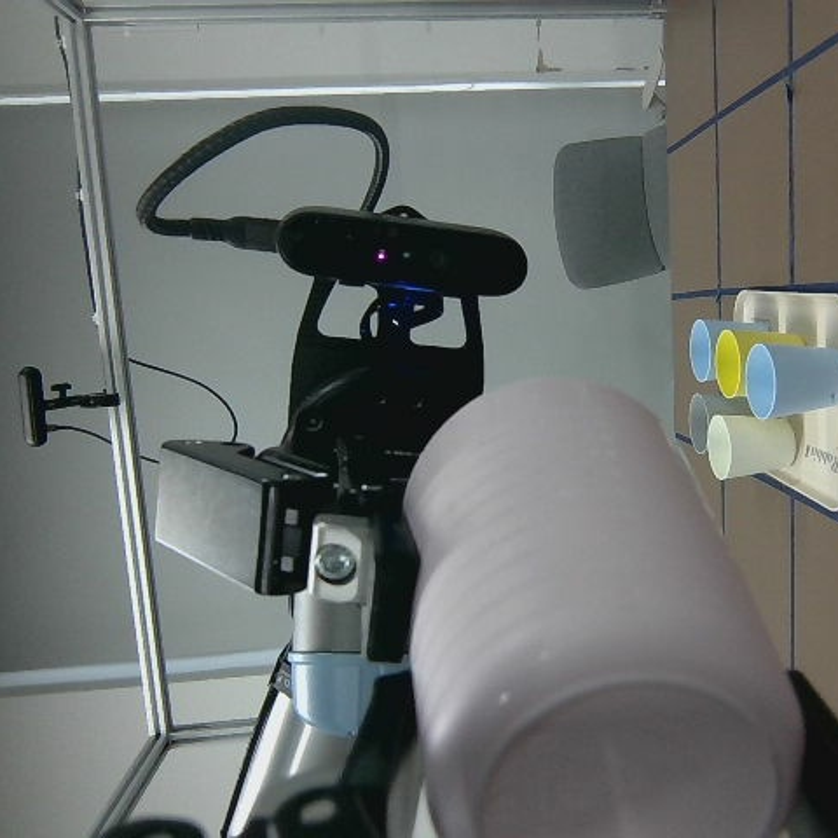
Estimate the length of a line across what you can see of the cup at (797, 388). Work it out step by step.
Real size ≈ 6.6 cm
Edges: (797, 346), (797, 412)
Size in the image = 412 - 346 = 66 px
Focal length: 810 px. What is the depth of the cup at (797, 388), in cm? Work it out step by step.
Distance = focal length * real size / size in the image = 810 * 6.6 / 66 = 81.0 cm
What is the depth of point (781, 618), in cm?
101.9
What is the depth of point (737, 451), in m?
0.91
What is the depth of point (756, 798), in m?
0.12
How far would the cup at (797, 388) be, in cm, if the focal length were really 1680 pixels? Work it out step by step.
Distance = focal length * real size / size in the image = 1680 * 6.6 / 66 = 168.0 cm
